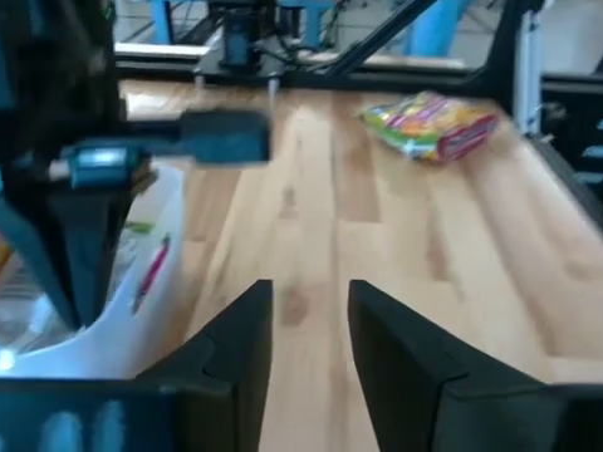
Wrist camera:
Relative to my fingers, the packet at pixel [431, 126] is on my right.
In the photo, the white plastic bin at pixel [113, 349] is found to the left of the gripper.
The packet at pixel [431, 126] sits 41.6 centimeters from the camera.
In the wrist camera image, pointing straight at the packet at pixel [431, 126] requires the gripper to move up.
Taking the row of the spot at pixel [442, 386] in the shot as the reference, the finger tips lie above it.
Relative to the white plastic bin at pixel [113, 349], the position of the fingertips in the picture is higher.
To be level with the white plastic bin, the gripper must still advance 6.5 centimeters.
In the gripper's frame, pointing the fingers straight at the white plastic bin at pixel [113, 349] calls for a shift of 8.9 centimeters left and 6.5 centimeters down.
